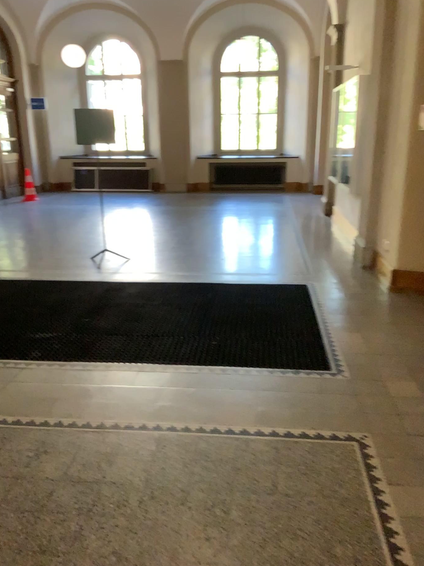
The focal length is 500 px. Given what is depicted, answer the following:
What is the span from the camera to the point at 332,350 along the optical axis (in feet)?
11.8

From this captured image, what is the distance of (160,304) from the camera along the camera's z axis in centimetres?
455

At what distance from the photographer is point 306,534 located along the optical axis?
1.98m

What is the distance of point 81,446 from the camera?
2554 millimetres

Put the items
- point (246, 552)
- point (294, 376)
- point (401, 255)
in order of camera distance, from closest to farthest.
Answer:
point (246, 552)
point (294, 376)
point (401, 255)

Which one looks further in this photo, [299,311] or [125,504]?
[299,311]

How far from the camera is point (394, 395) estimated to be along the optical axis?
3.00 meters

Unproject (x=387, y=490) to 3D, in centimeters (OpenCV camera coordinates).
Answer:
(78, 92, 221)

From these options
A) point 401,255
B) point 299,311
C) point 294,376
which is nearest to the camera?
point 294,376

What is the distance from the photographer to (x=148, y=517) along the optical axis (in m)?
2.07

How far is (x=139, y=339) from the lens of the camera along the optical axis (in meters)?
3.83

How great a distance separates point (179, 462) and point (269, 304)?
233cm

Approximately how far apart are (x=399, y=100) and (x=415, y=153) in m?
0.57

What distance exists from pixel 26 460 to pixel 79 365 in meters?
1.03

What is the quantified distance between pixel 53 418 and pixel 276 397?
1.29 m

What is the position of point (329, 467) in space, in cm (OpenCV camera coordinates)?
(56, 87, 237)

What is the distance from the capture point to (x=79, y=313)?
4.35 meters

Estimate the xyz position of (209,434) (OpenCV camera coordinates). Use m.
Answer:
(-0.01, 0.80, 2.64)

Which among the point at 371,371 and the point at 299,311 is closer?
the point at 371,371

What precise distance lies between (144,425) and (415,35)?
4052 mm

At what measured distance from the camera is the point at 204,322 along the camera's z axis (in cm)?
414

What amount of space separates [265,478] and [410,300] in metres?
2.98

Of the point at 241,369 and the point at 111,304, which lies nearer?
the point at 241,369
